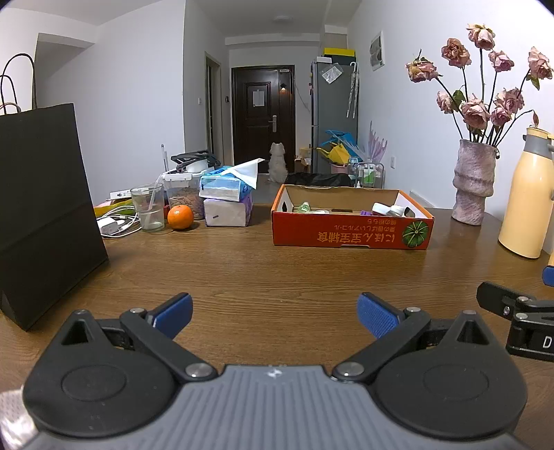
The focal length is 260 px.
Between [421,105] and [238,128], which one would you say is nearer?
[421,105]

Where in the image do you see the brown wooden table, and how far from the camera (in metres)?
(262, 277), 0.411 metres

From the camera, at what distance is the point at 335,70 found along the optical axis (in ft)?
8.621

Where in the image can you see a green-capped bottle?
(304, 206)

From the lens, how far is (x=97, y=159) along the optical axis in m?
2.675

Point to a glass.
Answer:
(148, 207)

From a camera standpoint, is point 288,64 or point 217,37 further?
point 288,64

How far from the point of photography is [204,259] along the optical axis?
1.526 feet

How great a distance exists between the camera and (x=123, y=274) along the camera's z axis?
41.0 cm

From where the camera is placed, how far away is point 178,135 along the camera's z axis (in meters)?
2.593

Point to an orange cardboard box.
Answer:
(350, 235)

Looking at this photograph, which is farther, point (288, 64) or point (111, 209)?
point (288, 64)

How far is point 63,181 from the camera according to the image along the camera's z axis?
333 millimetres

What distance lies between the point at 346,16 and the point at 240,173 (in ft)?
11.319

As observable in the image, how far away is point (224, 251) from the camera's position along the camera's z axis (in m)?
0.495

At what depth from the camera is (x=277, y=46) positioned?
389.7 cm

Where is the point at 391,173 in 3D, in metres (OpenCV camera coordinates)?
(0.935, -0.466, 1.921)

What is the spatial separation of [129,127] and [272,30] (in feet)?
9.721

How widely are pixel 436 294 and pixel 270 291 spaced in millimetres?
264

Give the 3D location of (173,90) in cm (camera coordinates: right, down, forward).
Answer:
(-112.3, -154.8, 238.6)

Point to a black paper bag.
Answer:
(41, 207)

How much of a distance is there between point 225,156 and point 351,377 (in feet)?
15.194
